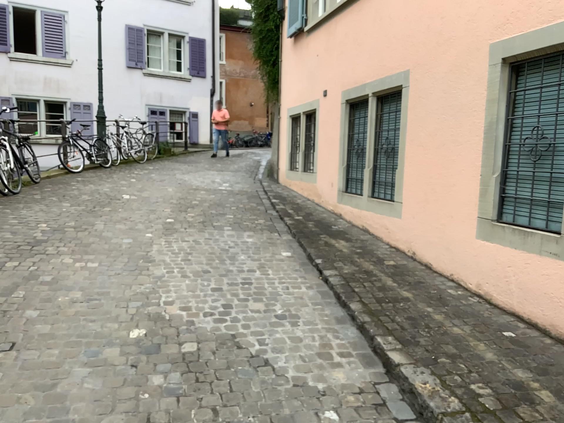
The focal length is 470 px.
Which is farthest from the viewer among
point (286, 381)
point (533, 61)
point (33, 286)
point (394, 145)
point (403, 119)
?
point (394, 145)

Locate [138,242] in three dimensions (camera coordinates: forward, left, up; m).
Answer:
(4.62, 1.35, -0.30)

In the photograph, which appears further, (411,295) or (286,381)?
(411,295)

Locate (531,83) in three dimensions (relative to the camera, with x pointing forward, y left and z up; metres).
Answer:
(3.10, -1.66, 0.84)

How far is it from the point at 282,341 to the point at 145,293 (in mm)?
1133

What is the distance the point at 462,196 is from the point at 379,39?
2.17 meters

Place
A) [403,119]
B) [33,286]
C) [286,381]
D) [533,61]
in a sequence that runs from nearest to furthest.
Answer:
1. [286,381]
2. [533,61]
3. [33,286]
4. [403,119]

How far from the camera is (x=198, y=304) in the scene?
3285 millimetres

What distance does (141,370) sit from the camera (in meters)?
2.45

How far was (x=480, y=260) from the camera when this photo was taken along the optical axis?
135 inches

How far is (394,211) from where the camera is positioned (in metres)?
4.68

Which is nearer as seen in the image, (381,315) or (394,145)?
(381,315)

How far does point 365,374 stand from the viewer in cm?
256

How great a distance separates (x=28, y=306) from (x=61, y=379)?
0.93 meters

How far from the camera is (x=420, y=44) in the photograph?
4141 millimetres

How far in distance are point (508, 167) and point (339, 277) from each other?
4.94ft

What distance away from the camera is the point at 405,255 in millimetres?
4469

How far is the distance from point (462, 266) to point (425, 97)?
1.49 metres

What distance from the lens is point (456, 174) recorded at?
368cm

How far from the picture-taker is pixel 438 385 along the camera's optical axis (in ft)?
7.70

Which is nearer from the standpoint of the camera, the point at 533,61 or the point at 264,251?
the point at 533,61

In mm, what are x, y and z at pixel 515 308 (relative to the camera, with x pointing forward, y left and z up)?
(3109, -1562, -634)

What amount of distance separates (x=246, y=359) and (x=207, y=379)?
11.3 inches
